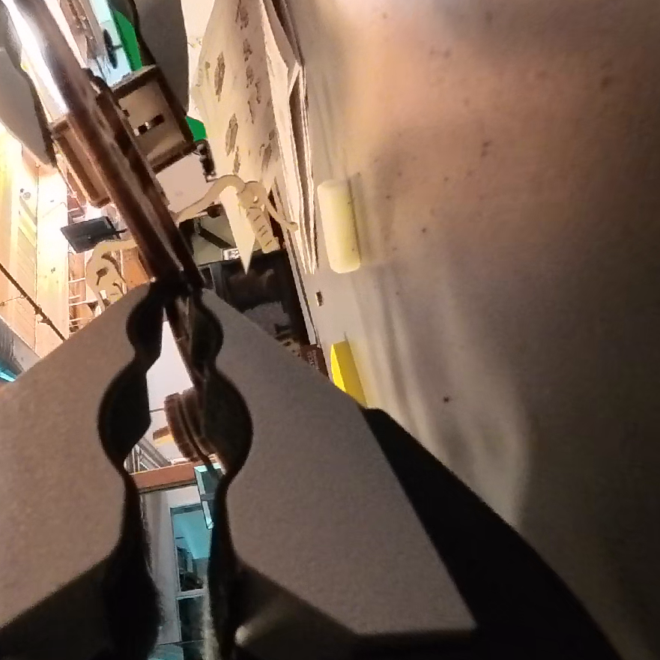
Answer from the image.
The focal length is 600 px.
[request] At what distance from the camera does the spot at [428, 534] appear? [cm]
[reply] 8.0 cm.
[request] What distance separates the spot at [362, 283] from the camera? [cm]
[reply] Close to 20.4 cm.
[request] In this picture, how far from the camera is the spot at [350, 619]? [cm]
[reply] I'd say 6.7 cm.
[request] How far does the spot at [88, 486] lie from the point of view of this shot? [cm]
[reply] Around 7.5 cm.
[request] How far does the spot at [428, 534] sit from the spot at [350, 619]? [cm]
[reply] They're about 1.7 cm apart.
